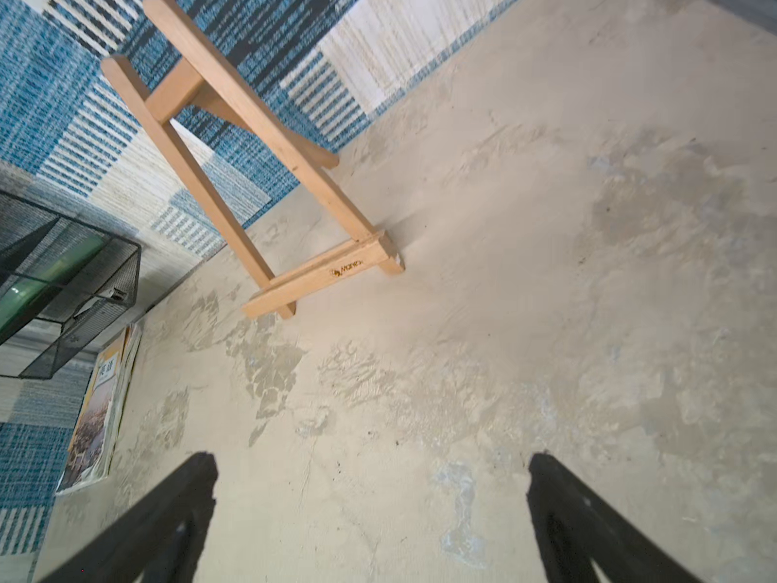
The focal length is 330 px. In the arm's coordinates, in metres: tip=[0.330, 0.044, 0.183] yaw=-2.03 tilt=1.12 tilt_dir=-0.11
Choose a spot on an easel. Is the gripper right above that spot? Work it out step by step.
Easel: pixel (203, 81)
Spot straight below the gripper: (522, 492)
Error right in the picture ≈ -0.131 m
Error up in the picture ≈ 0.258 m
Picture right, in the arm's axes = (cos(yaw), sin(yaw)) = (cos(-2.03), sin(-2.03)) = (-0.443, -0.896)
Picture up, in the arm's axes = (-sin(yaw), cos(yaw)) = (0.896, -0.443)
Move = error right × picture right + error up × picture up = -0.131 × (-0.443, -0.896) + 0.258 × (0.896, -0.443) = (0.289, 0.003) m
Target = tip + move = (0.330, 0.044) + (0.289, 0.003) = (0.619, 0.047) m
Distance to move = √(0.289² + 0.003²) = 0.289 m
Lined up (within 0.02 m)? 0.289 ≥ 0.02, so no
